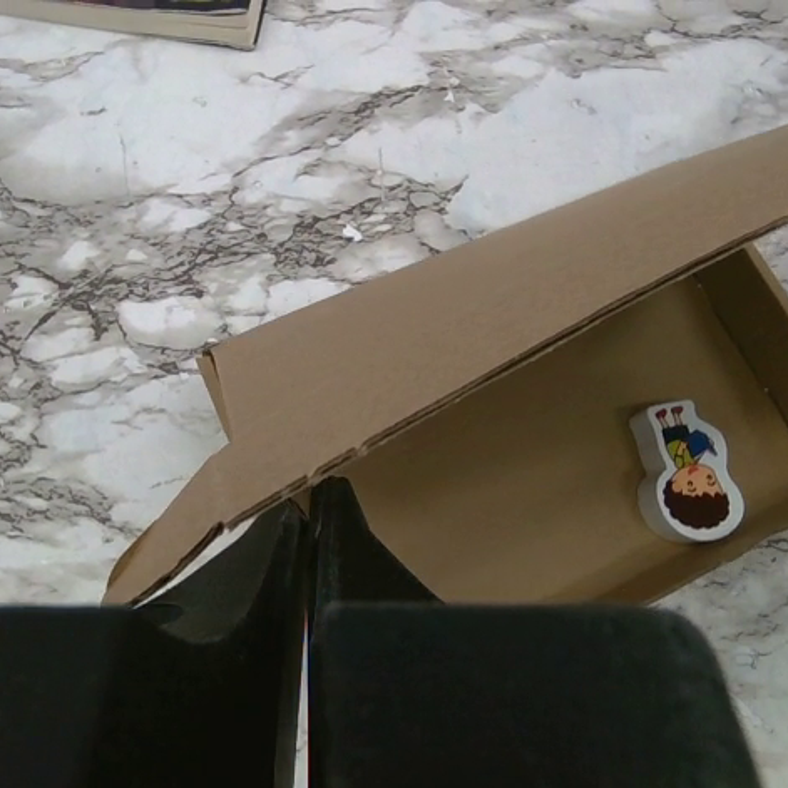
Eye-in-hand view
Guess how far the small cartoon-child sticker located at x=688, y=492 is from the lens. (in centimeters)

23.0 centimeters.

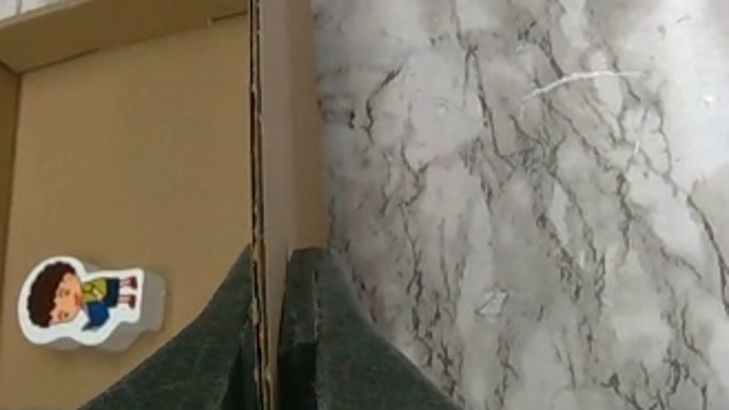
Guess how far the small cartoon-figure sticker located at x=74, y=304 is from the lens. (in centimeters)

29.7 centimeters.

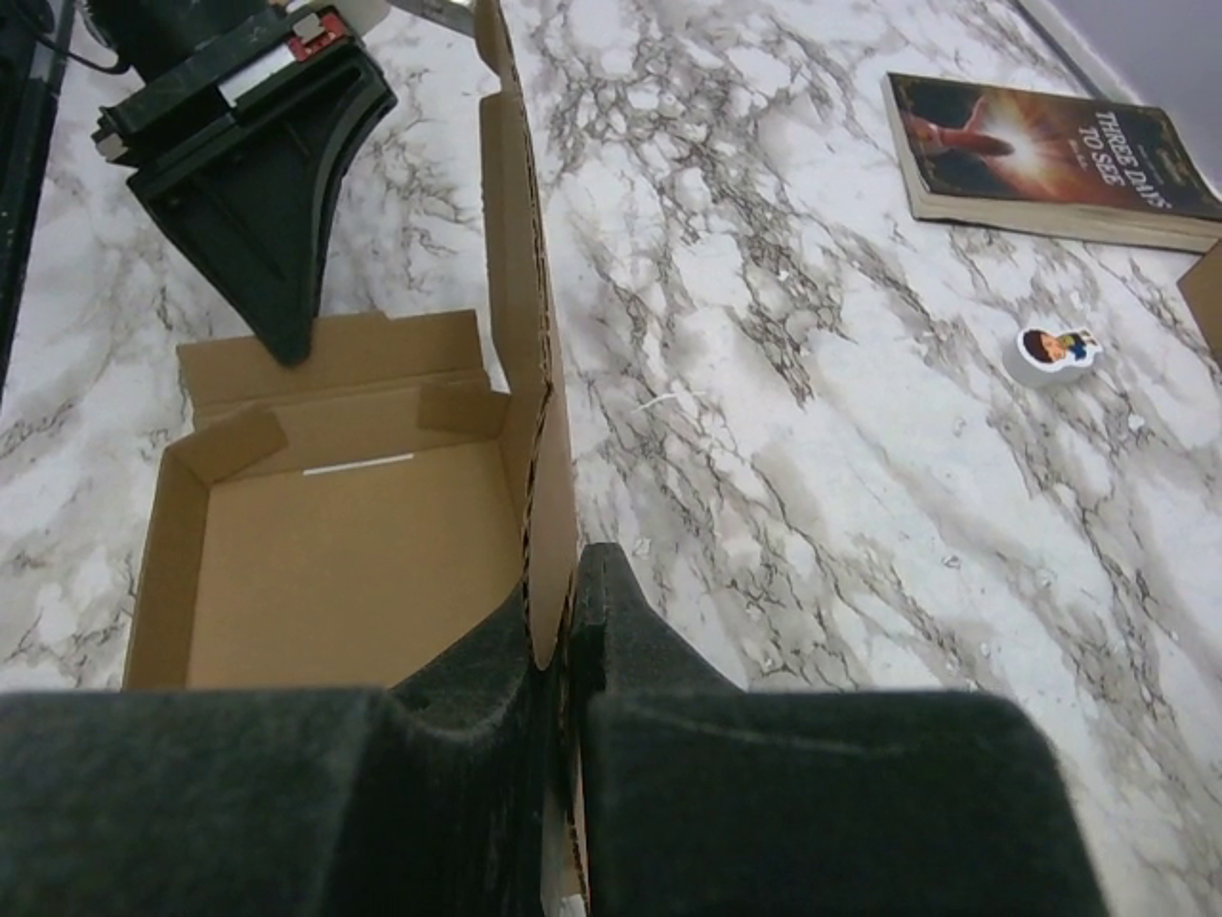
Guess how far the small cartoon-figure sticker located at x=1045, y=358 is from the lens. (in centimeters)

39.8 centimeters.

